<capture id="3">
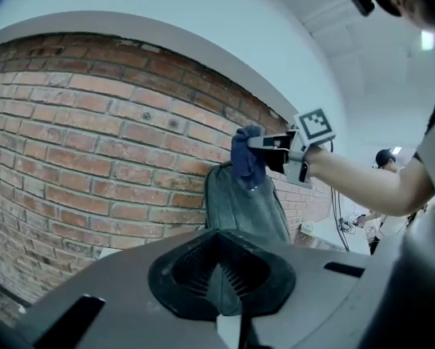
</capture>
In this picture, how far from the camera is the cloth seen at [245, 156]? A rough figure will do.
31 cm

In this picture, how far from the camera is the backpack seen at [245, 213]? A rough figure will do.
30 cm

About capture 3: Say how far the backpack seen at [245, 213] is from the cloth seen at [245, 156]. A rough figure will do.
15 cm

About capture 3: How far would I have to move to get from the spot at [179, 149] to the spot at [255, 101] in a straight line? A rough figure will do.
41 cm

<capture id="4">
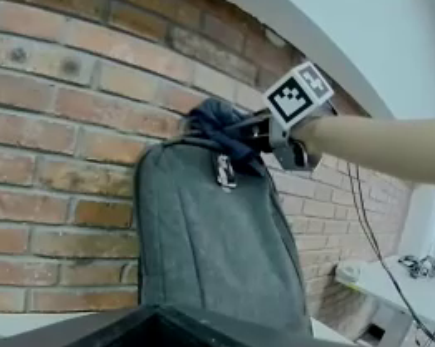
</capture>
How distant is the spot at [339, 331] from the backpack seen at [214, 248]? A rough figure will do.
151 cm

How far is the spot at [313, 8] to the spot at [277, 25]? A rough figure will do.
8 cm

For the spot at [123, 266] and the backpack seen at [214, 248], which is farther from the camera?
The spot at [123, 266]

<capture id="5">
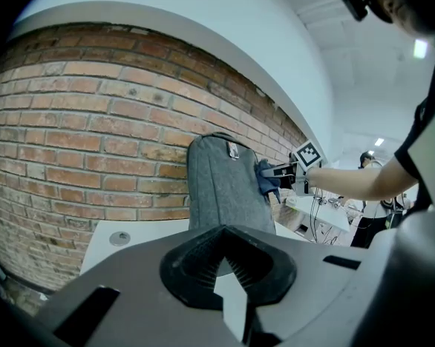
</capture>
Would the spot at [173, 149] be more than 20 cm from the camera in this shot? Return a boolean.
True

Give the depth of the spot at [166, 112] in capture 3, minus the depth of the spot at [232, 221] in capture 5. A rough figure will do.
10 cm

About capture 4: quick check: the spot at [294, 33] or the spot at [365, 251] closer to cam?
The spot at [294, 33]

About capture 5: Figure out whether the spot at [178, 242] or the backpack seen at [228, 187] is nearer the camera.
The spot at [178, 242]

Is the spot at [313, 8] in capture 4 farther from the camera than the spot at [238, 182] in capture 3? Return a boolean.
True

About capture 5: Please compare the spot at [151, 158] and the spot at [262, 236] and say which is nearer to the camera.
The spot at [262, 236]

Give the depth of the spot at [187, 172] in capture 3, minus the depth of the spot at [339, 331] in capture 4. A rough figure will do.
-95 cm

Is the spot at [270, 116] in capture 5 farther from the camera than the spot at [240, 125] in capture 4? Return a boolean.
True

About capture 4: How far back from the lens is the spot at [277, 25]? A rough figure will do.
53 cm

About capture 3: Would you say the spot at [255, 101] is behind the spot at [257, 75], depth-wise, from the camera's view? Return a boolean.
True

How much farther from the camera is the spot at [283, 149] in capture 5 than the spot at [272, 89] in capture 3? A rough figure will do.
37 cm

